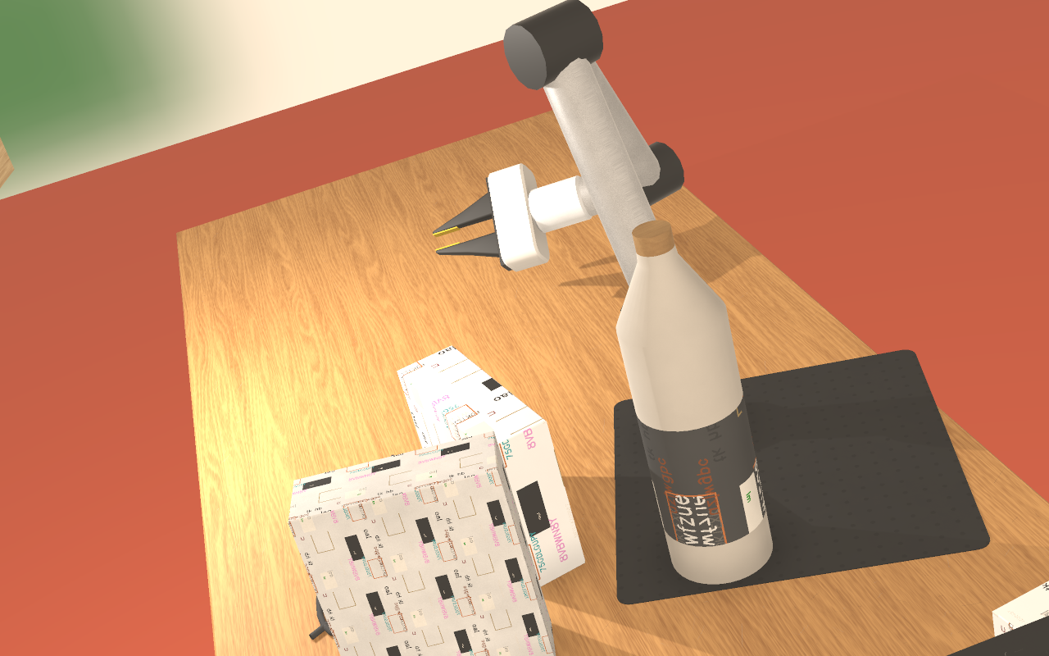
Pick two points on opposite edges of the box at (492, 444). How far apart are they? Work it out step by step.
Actual size ≈ 23.3 cm
Endpoints: (420, 360), (581, 548)
Size in pixels = sqrt((581 - 420)^2 + (548 - 360)^2) = 248 px
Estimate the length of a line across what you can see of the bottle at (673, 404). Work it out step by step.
Actual size ≈ 8.5 cm
Endpoints: (636, 412), (741, 391)
Size in pixels = sqrt((741 - 636)^2 + (412 - 391)^2) = 107 px
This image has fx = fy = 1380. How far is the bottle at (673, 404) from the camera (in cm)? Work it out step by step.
Distance = focal length * actual size / size in pixels = 1380 * 8.5 / 107 = 109.6 cm
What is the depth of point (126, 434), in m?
3.42
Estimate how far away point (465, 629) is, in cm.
108.8
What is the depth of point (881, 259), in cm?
326.6
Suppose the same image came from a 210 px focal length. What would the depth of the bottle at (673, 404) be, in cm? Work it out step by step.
Distance = focal length * actual size / size in pixels = 210 * 8.5 / 107 = 16.7 cm
